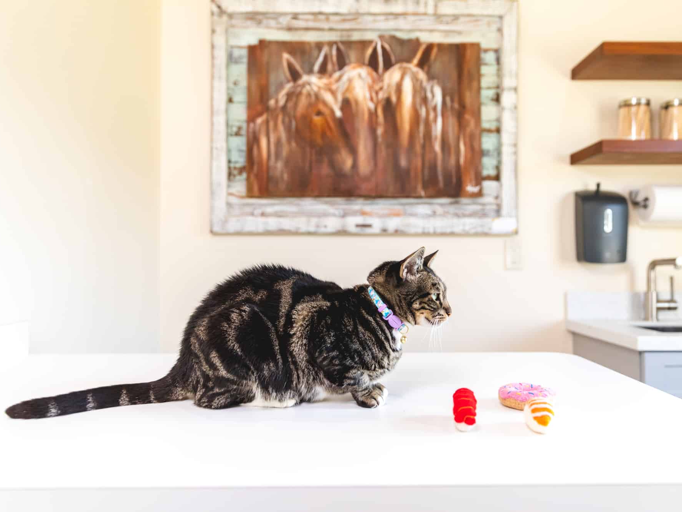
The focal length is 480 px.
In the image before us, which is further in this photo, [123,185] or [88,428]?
[123,185]

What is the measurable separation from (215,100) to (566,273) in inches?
67.2

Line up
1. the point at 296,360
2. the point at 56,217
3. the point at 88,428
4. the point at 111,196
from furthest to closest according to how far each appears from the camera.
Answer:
the point at 111,196 > the point at 56,217 > the point at 296,360 > the point at 88,428

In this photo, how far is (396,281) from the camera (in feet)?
2.81

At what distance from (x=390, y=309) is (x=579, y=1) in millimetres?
1983

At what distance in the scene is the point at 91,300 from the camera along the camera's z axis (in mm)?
1537

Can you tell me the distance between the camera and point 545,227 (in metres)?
2.08

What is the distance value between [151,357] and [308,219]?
3.27 ft

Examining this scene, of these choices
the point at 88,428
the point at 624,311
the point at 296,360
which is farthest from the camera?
the point at 624,311

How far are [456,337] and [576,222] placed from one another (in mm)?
724

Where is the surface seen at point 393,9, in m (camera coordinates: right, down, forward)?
(0.23, -1.07, 2.07)

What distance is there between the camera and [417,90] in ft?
6.79

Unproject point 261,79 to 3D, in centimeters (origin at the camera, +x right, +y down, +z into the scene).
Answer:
(-34, -77, 208)

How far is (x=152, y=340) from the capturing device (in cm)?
203

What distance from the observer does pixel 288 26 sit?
6.80 feet

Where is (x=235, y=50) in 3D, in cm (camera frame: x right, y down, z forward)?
(-46, -89, 208)

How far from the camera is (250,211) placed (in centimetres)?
207

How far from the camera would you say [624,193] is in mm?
2059

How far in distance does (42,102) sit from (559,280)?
6.53ft

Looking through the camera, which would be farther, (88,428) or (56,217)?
(56,217)

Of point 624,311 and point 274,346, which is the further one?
point 624,311

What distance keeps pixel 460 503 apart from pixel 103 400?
1.90 feet

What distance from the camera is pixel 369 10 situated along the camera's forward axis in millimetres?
2068
